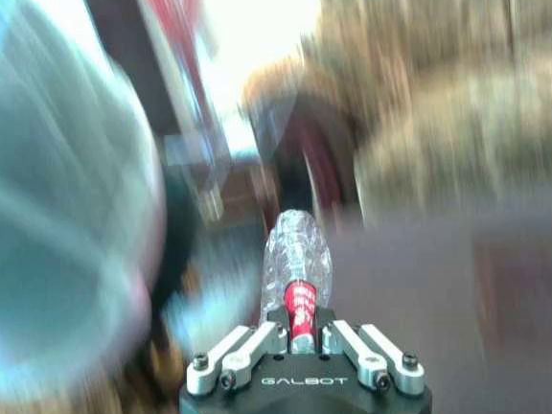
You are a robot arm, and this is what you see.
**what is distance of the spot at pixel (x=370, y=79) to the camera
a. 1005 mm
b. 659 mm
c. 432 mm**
a

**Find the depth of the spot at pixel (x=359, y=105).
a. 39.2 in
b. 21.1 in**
a

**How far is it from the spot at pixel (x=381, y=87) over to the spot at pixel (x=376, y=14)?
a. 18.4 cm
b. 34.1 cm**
a

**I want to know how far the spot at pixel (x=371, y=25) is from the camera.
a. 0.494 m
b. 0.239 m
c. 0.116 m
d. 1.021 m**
d

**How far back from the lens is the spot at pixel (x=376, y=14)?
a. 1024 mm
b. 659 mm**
a

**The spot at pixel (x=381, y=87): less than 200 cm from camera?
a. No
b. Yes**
b

